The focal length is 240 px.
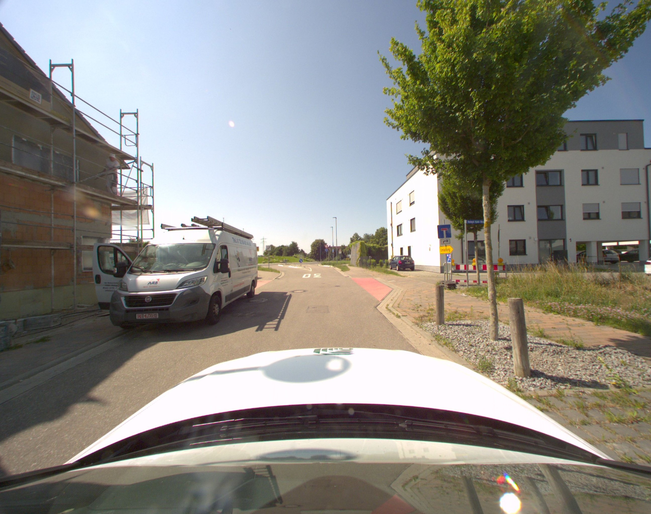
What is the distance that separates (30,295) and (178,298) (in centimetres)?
694

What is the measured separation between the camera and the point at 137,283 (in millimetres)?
5087

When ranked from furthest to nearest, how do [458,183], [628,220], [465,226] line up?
[628,220]
[465,226]
[458,183]

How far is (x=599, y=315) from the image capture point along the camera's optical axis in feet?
16.1

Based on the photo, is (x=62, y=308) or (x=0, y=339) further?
(x=62, y=308)

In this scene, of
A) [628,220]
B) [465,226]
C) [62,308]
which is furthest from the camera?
[628,220]

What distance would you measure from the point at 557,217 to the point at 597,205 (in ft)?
8.68

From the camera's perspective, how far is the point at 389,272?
810 inches

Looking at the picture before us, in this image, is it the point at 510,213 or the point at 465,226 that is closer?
the point at 465,226

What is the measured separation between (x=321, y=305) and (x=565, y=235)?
2358 centimetres

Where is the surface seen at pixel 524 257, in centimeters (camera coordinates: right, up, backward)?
(1603, -16, -2014)

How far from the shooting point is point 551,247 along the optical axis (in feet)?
66.2

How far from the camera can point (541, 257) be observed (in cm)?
2014

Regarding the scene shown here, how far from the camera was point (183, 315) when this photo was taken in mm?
5038

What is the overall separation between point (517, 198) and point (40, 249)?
28152 millimetres

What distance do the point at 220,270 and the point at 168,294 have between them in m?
1.26

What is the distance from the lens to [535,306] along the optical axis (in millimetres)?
6278

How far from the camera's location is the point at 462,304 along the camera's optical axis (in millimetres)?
7161

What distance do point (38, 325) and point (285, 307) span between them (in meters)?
5.85

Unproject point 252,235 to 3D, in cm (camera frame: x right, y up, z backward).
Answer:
(-341, 88, -1070)

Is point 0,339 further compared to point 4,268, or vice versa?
point 4,268

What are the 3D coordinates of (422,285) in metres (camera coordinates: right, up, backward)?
(4.64, -1.48, -12.27)

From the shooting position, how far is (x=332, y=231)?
183 feet
